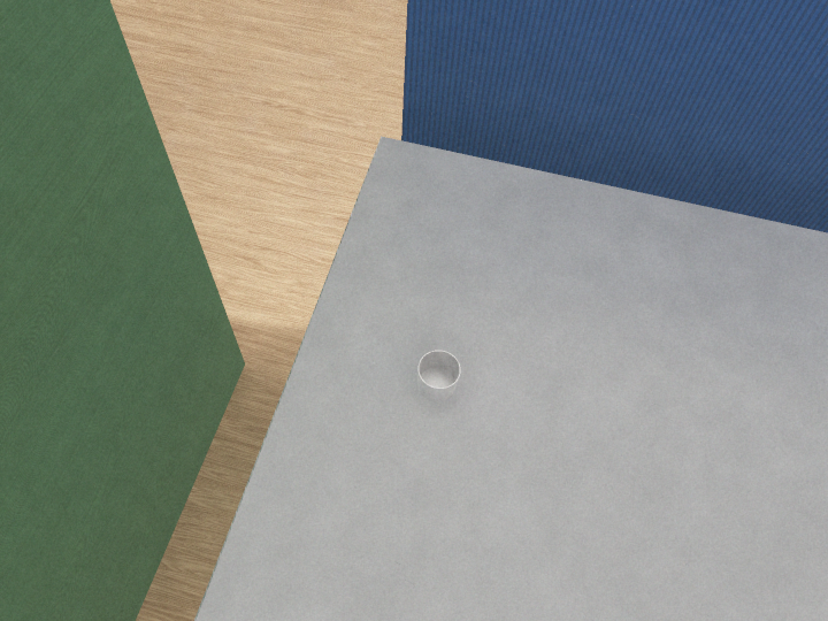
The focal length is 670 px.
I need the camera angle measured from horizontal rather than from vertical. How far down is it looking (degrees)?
59
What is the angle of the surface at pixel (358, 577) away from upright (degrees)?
90
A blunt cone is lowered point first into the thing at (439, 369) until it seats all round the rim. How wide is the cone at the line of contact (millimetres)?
42
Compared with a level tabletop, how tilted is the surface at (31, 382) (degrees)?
90
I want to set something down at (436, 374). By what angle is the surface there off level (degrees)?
0
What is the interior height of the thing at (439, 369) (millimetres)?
34
